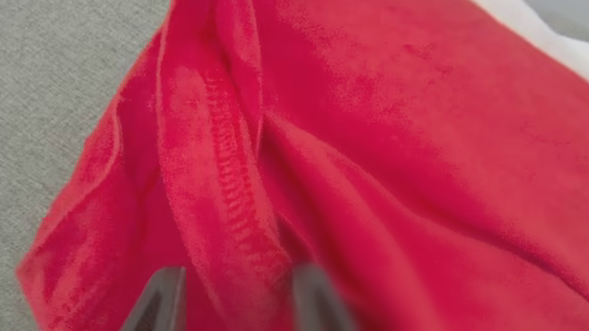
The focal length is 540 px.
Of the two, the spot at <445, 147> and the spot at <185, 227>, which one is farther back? The spot at <445, 147>.
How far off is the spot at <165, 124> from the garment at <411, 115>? 65 millimetres.
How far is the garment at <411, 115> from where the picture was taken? 150 millimetres.
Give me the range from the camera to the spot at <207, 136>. 125 millimetres.
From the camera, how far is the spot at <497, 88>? 158 millimetres.
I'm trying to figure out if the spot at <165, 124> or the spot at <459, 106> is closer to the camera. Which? The spot at <165, 124>.
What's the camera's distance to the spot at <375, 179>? 146 millimetres.
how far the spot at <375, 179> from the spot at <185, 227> 55 millimetres.
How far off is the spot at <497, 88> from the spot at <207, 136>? 84 millimetres.
